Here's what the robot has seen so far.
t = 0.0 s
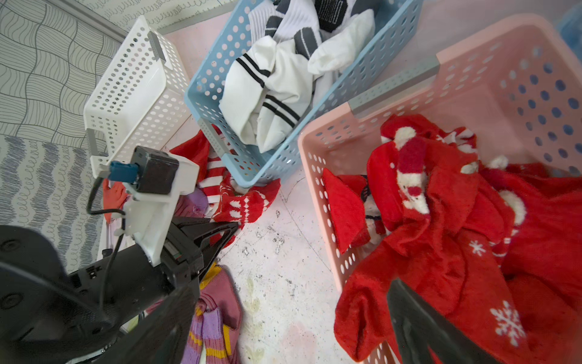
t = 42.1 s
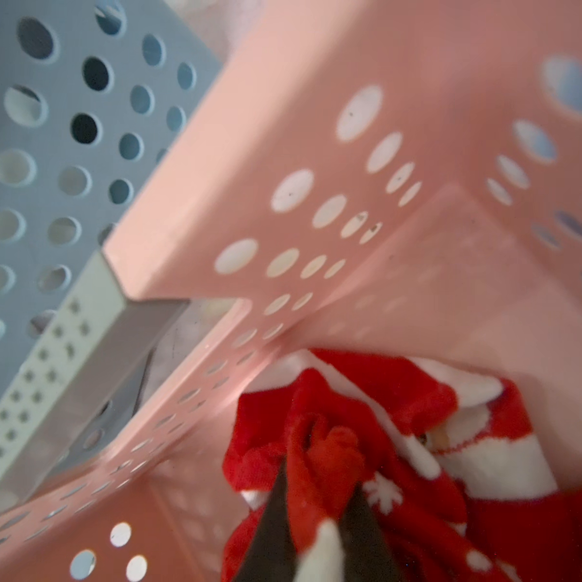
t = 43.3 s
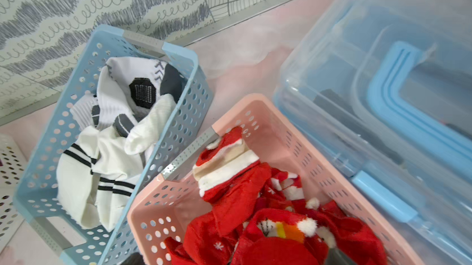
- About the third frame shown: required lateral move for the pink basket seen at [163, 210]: left
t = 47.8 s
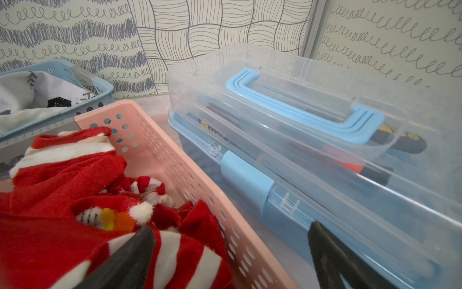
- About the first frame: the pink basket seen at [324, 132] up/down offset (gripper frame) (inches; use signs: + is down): -1.1
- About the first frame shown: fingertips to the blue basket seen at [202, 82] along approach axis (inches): 11.8
